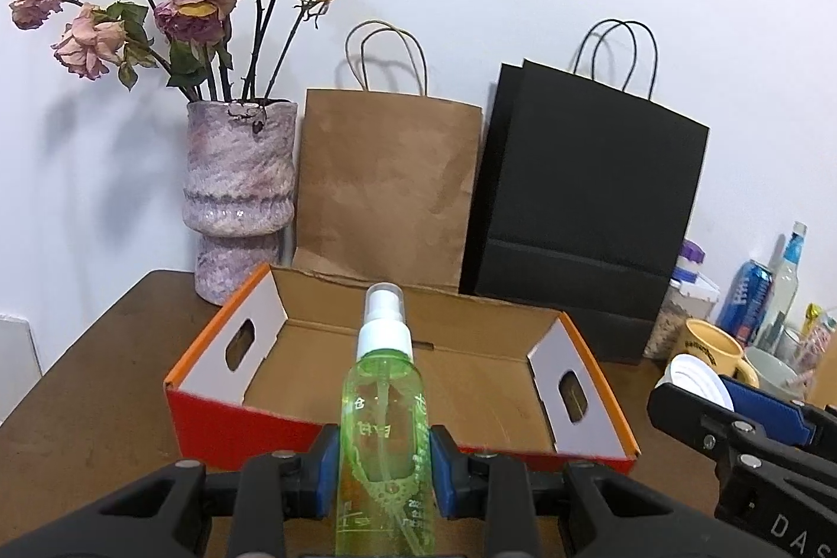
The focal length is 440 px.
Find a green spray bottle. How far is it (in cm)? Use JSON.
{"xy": [386, 499], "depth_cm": 12.2}
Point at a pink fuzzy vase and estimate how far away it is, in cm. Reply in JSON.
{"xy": [239, 187], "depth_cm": 43.1}
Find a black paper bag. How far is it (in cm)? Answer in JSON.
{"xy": [590, 173], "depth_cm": 43.1}
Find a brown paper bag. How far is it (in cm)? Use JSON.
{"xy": [386, 162], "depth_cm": 48.2}
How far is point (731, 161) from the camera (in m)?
0.503
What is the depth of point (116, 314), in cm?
46.5
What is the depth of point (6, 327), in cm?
66.3
